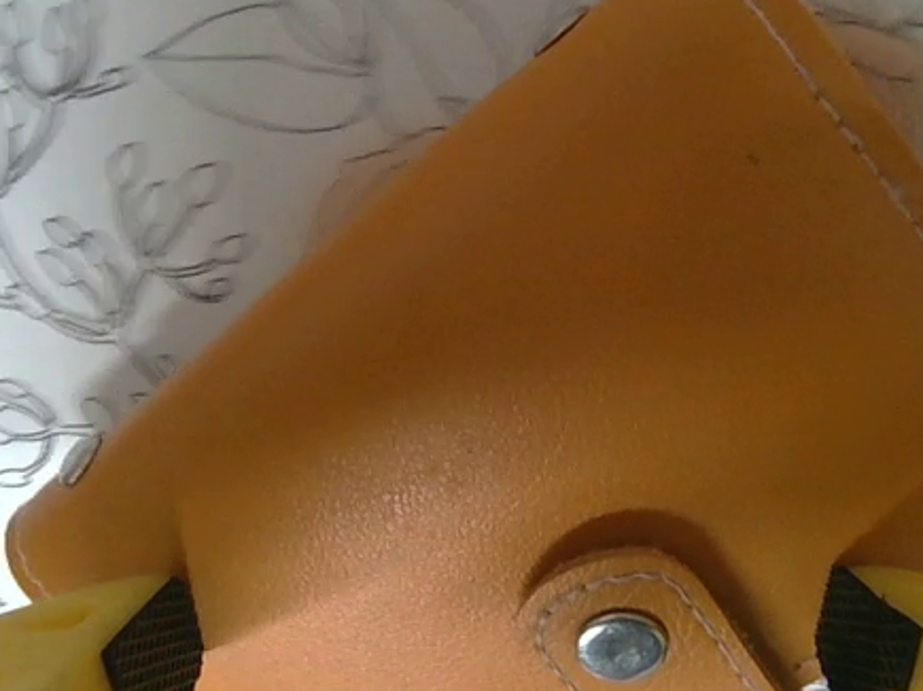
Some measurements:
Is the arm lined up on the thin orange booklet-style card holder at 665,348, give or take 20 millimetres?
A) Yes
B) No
B)
